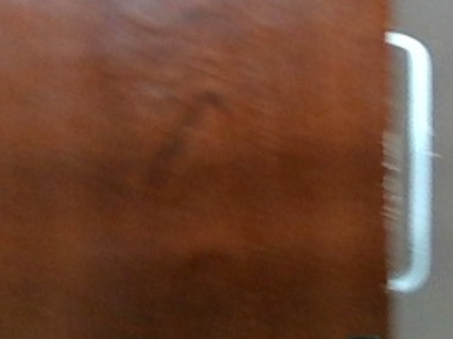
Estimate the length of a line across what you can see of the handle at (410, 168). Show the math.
Actual size ≈ 22.4 cm
Endpoints: (408, 35), (412, 291)
Size in the image = √((412 - 408)² + (291 - 35)²) = 256 px
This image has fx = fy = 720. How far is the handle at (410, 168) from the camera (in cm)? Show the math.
Distance from the camera = focal length · actual size / size in the image = 720 · 22.4 / 256 = 63.0 cm
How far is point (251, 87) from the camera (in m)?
0.39
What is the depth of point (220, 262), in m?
0.40
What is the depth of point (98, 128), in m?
0.39
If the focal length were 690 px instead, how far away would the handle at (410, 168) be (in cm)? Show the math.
Distance from the camera = focal length · actual size / size in the image = 690 · 22.4 / 256 = 60.4 cm
